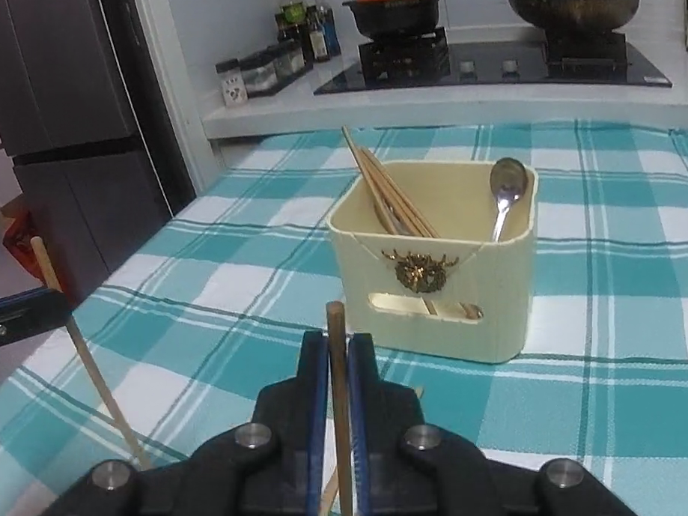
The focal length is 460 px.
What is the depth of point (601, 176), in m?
0.563
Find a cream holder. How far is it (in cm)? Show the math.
Position in the image: (500, 304)
Edge pixels: (337, 256), (533, 264)
Apparent size = sqrt((533 - 337)^2 + (264 - 256)^2) = 196 px
Actual size ≈ 15.1 cm
Depth = focal length * actual size / apparent size = 460 * 15.1 / 196 = 35.4 cm
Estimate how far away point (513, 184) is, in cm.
37.7
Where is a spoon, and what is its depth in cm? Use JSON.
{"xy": [509, 184], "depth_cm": 37.9}
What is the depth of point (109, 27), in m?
0.864
